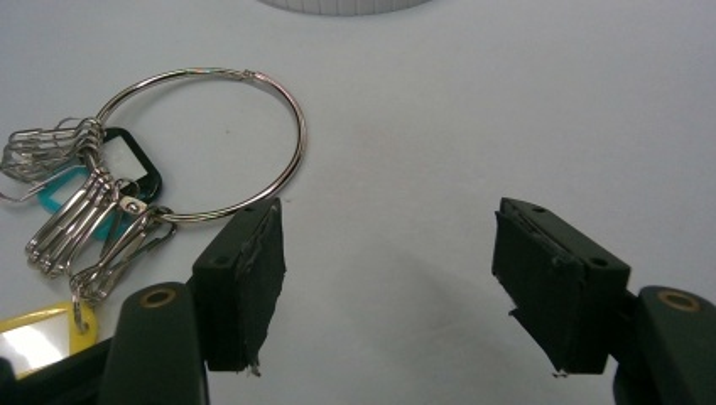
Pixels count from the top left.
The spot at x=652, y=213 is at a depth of 14.1 centimeters.
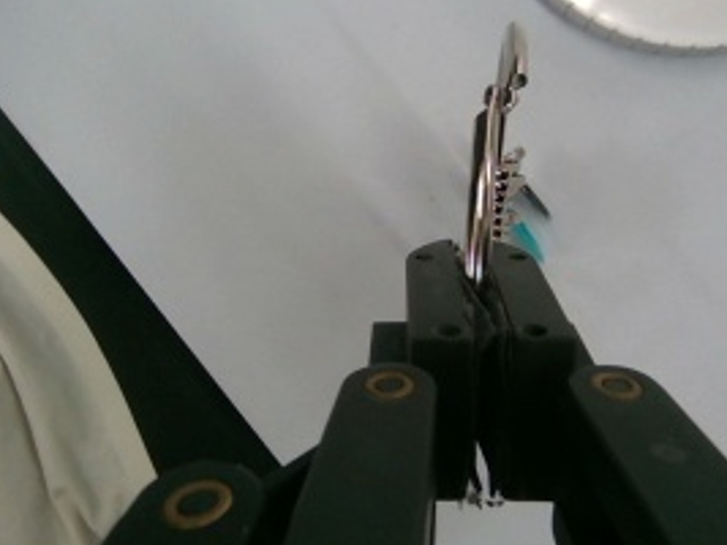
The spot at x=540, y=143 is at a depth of 24.5 centimeters.
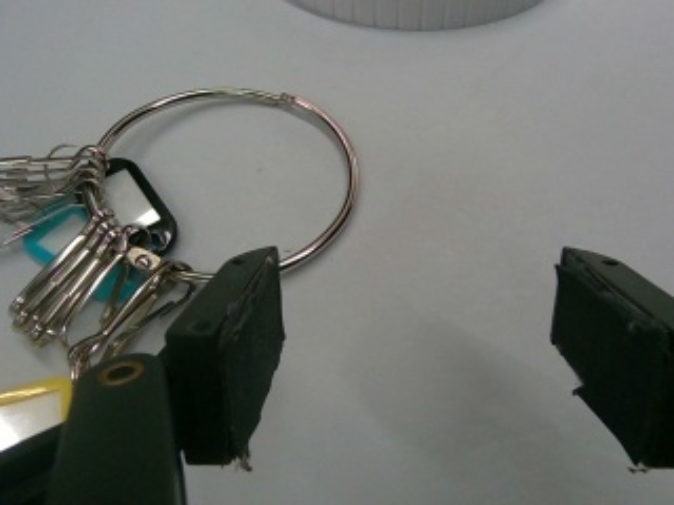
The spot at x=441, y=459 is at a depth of 11.3 centimeters.
